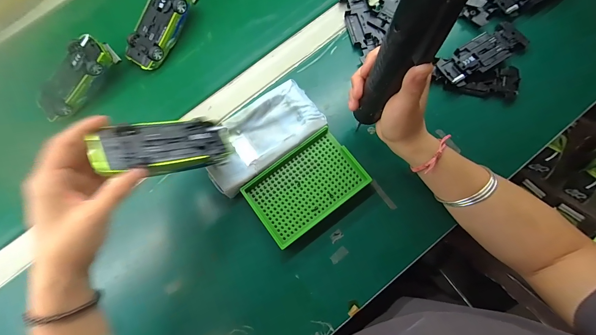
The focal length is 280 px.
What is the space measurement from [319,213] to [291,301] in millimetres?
111

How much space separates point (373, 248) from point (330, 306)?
8.7cm

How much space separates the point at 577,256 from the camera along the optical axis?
28.5cm

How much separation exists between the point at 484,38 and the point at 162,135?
430 millimetres

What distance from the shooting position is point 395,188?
361 millimetres

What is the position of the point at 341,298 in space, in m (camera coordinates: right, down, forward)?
(0.051, 0.156, 0.337)

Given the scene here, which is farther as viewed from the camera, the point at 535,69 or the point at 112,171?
the point at 535,69

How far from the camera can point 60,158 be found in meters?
0.231

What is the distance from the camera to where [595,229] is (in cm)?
48.2

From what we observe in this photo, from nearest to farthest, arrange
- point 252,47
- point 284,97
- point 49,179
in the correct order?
1. point 49,179
2. point 284,97
3. point 252,47

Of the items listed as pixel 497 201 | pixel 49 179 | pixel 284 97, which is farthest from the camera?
pixel 284 97

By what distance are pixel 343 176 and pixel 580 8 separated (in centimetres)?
39.7

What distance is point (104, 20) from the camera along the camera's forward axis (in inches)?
24.41

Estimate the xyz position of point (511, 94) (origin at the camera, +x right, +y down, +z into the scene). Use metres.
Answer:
(0.278, -0.095, 0.371)

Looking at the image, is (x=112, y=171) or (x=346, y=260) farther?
(x=346, y=260)

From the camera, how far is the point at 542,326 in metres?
0.238

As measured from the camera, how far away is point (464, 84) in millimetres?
378

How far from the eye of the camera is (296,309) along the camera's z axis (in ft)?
1.110

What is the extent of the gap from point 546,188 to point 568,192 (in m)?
0.050

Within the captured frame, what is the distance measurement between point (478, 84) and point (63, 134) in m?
0.475

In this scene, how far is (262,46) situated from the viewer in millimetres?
426

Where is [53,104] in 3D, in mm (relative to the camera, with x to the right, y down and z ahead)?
(-345, -90, 389)

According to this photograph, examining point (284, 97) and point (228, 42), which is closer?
point (284, 97)
